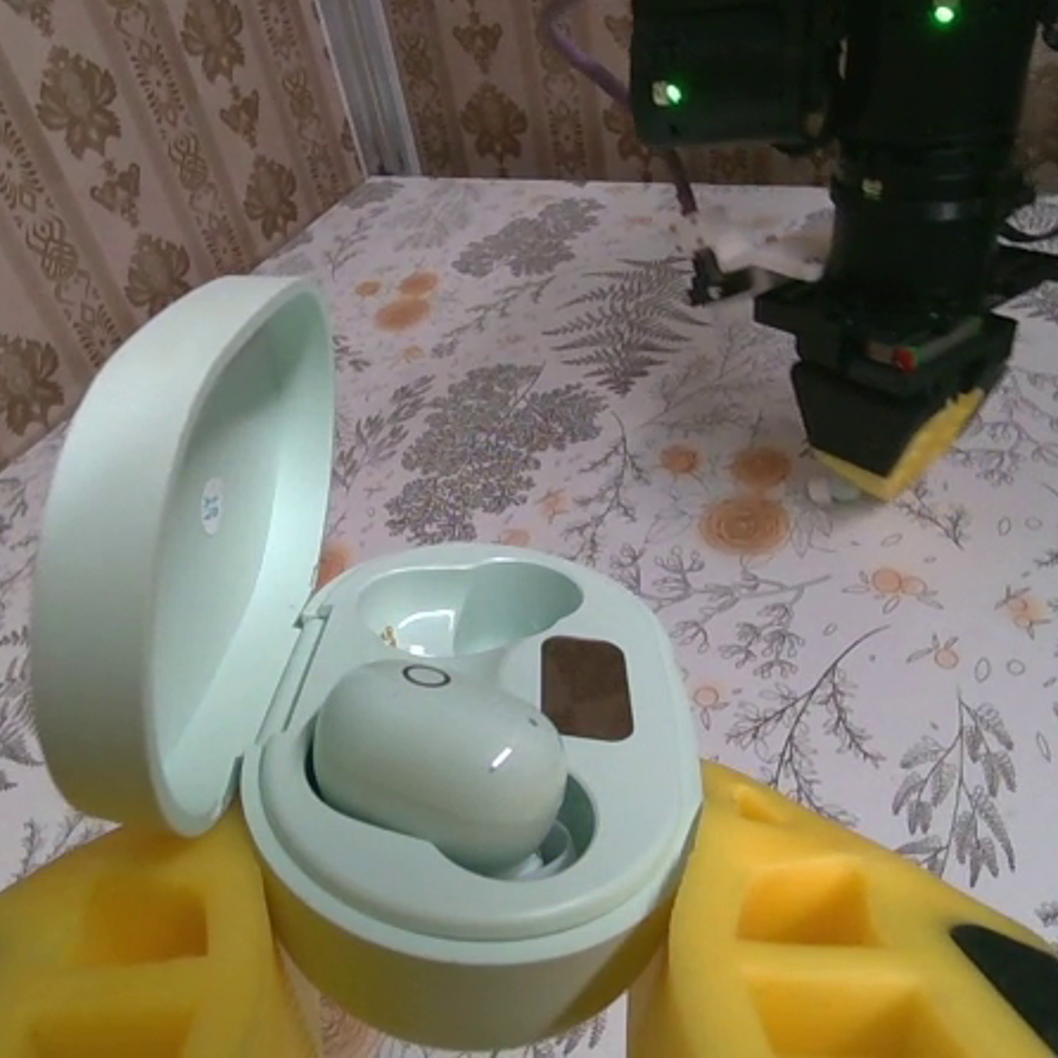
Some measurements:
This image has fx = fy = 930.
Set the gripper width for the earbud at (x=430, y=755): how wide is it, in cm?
That'd be about 1.3 cm.

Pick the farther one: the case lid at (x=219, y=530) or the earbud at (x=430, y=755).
I'd go with the case lid.

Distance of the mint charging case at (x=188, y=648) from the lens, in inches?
Around 3.3 in.

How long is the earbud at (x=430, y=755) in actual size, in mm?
My estimate is 20 mm.

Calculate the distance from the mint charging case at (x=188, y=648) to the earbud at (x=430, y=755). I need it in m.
~0.027 m

